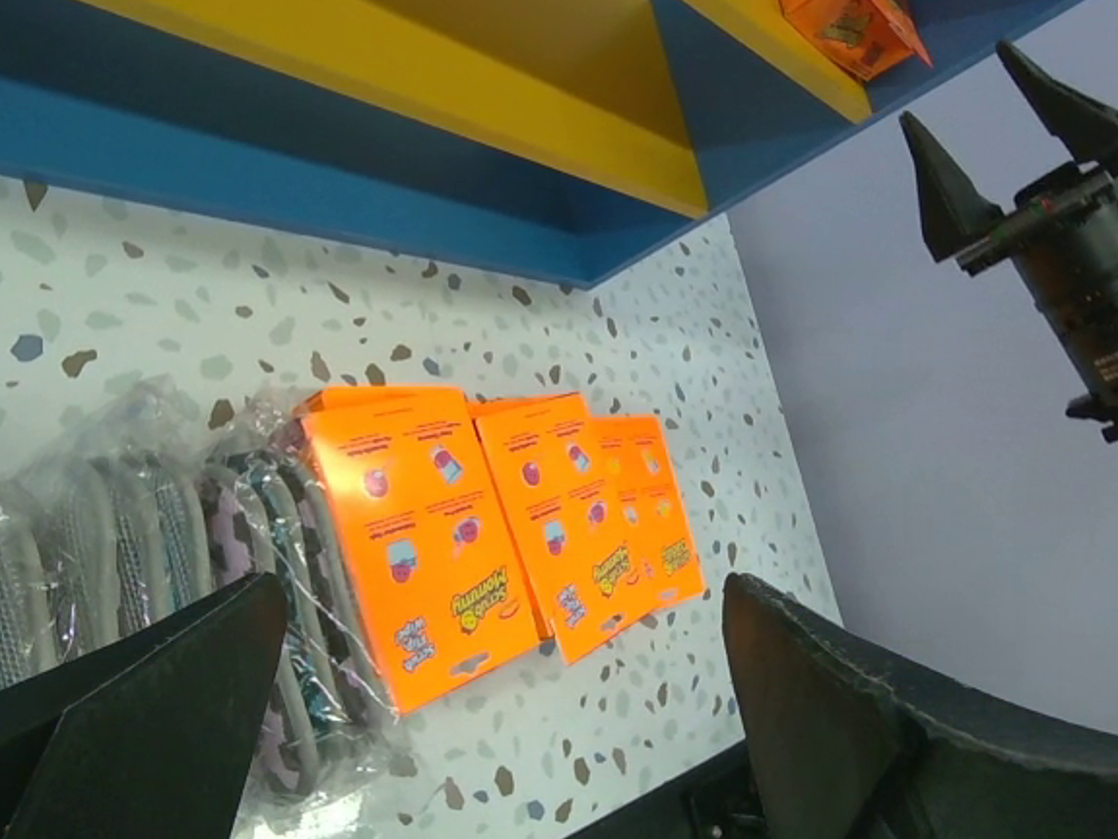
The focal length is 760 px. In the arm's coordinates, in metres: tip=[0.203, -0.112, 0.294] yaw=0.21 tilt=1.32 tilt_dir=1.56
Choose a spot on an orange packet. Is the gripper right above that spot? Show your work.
Orange packet: at (402, 467)
Spot straight below the gripper: (105, 690)
Error right in the picture ≈ 0.098 m
Error up in the picture ≈ 0.112 m
Picture right, in the arm's axes = (cos(yaw), sin(yaw)) = (cos(0.21), sin(0.21)) = (0.978, 0.208)
Picture up, in the arm's axes = (-sin(yaw), cos(yaw)) = (-0.208, 0.978)
Move = error right * picture right + error up * picture up = 0.098 * (0.978, 0.208) + 0.112 * (-0.208, 0.978) = (0.073, 0.130) m
New position = tip + move = (0.203, -0.112) + (0.073, 0.130) = (0.276, 0.018) m
Distance to move = sqrt(0.073^2 + 0.130^2) = 0.149 m
Lined up (within 0.02 m)? 0.149 >= 0.02, so no
